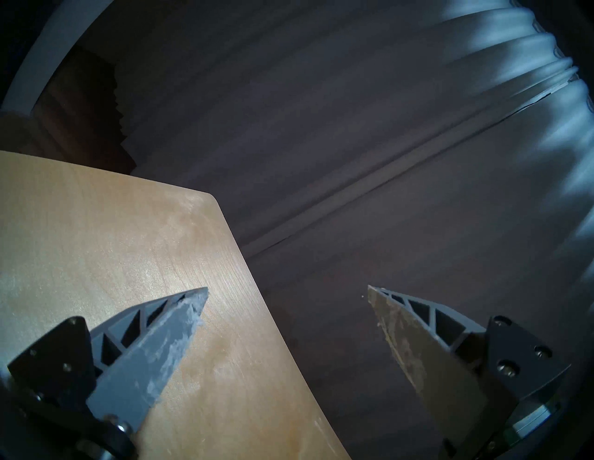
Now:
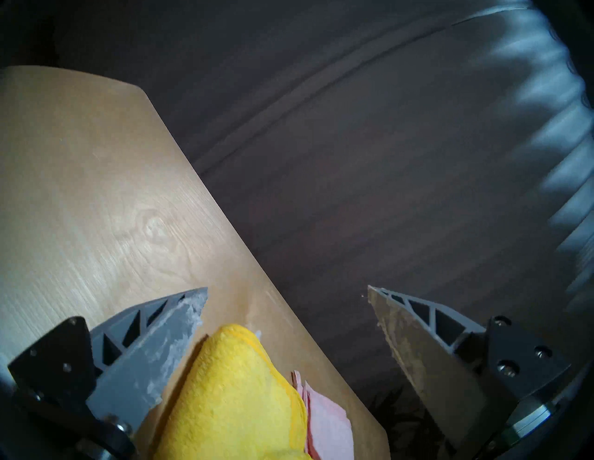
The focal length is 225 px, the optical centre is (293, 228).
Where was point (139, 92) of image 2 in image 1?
[209, 196]
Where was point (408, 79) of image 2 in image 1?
[459, 178]
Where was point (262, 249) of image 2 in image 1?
[298, 338]
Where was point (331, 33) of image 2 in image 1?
[384, 132]
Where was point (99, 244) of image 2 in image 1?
[167, 396]
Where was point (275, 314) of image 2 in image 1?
[320, 441]
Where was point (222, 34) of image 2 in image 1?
[282, 127]
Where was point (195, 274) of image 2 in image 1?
[251, 412]
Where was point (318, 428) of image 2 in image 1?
out of view
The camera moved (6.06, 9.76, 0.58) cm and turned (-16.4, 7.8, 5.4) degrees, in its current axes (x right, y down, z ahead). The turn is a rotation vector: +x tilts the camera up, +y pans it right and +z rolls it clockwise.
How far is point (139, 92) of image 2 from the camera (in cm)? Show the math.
In image 1: (209, 196)
Lens distortion: too large to triangulate
Depth ≈ 37.5 cm
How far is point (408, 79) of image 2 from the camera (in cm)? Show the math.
In image 1: (459, 178)
Lens distortion: too large to triangulate
Depth ≈ 80.1 cm
